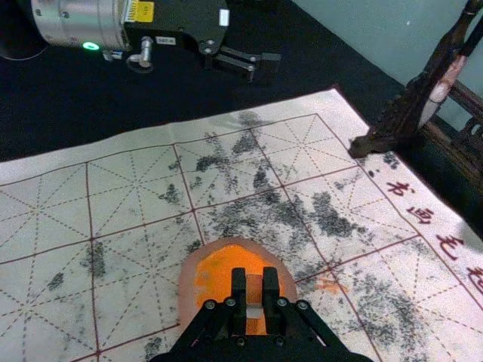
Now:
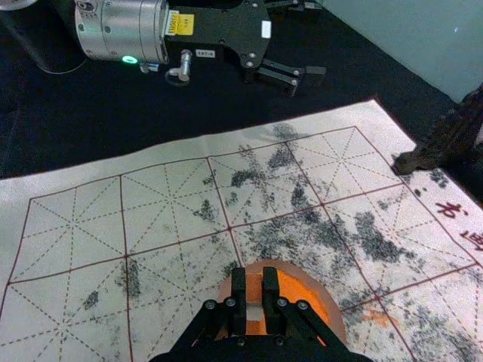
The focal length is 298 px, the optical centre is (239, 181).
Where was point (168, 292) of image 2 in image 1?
[133, 271]
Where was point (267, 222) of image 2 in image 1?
[230, 203]
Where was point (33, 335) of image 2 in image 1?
out of view
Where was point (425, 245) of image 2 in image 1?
[375, 220]
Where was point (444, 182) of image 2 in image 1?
[395, 164]
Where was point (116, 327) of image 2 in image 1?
[81, 305]
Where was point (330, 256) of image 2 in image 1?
[288, 233]
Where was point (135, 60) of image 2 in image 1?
[96, 47]
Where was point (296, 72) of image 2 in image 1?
[252, 59]
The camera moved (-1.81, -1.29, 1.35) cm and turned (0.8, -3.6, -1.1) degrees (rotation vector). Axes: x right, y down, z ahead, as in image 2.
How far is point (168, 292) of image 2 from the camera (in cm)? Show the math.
In image 1: (133, 271)
Lens distortion: small
Corrected for the turn = (133, 271) rotated by (-0.8, 3.6, 1.1) degrees = (152, 272)
Shift in y = 272 - 292 = -20 px
Pixels from centre = 272 - 181 = 91 px
Depth = (focal length * move down - pixels from centre * move ahead) / shift = (298 * (-1.29) - 91 * 1.35) / (-20) = (-384.42 - 122.85) / (-20) = -507.27 / (-20) = 25.4 cm
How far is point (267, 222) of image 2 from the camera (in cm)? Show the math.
In image 1: (230, 203)
Lens distortion: small
Corrected for the turn = (230, 203) rotated by (-0.8, 3.6, 1.1) degrees = (248, 207)
Shift in x = 248 - 267 = -19 px
Pixels from centre = 248 - 239 = 9 px
Depth = (focal length * move right - pixels from centre * move ahead) / shift = (298 * (-1.81) - 9 * 1.35) / (-19) = (-539.38 - 12.15) / (-19) = -551.53 / (-19) = 29.0 cm
